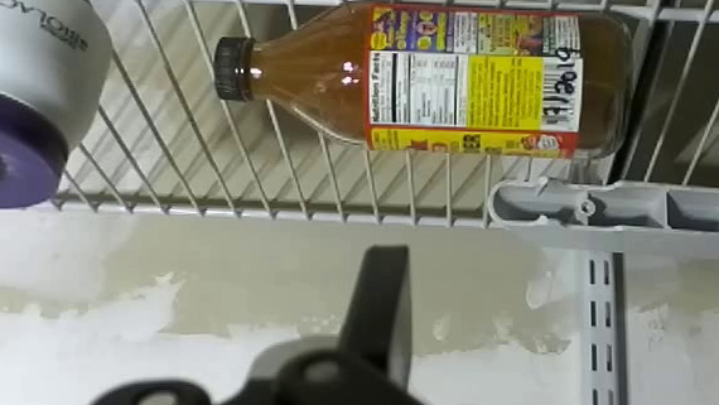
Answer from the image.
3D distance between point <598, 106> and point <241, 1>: 7.2 in
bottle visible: Y
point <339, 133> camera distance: 17.3 in
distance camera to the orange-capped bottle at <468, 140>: Not in frame
